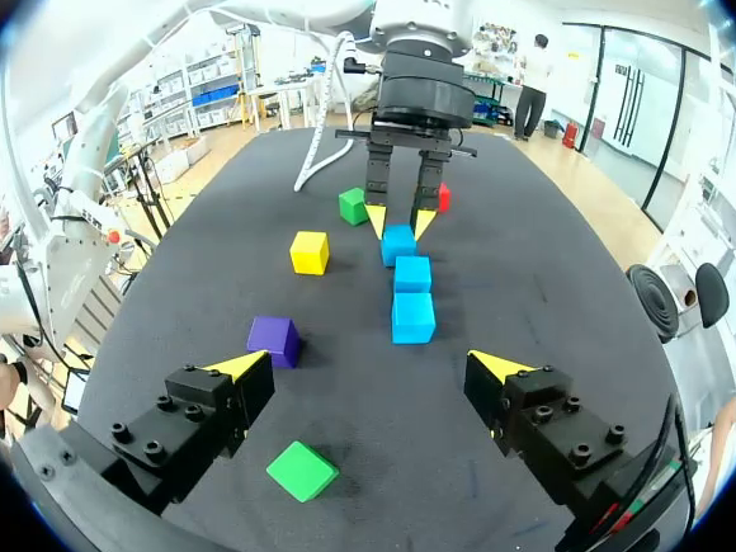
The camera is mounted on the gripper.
Q1. Suppose the green cube at 352,201 and the purple cube at 273,334 were shifted, keeping their distances from the camera, so it looked straight through both. Which would be at the back, the green cube at 352,201 or the purple cube at 273,334?
A1. The green cube.

Q2. From the camera's viewpoint, on which side of the light-blue cube at 414,315 is the purple cube at 273,334 located: left or right?
A2. Left.

Q3. For a viewer looking at a mirror reflection of this photo, which item sits on the right-hand side, the light-blue cube at 414,315 or the purple cube at 273,334?
A3. The purple cube.

Q4. Does the green cube at 352,201 miss out on being the less distant of it and the purple cube at 273,334 from the lens?
A4. Yes.

